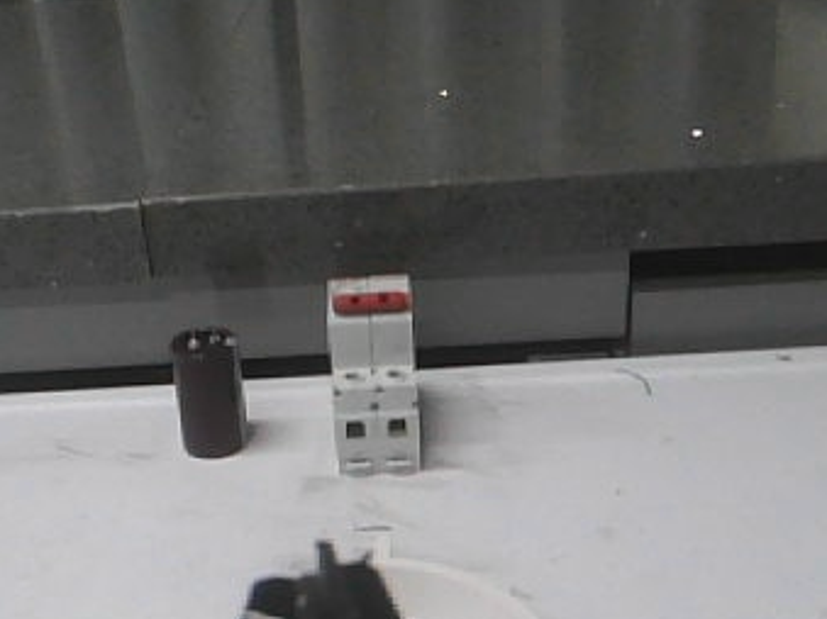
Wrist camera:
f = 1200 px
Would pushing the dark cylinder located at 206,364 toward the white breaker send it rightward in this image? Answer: Yes.
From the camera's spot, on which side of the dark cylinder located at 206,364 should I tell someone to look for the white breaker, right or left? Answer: Right.
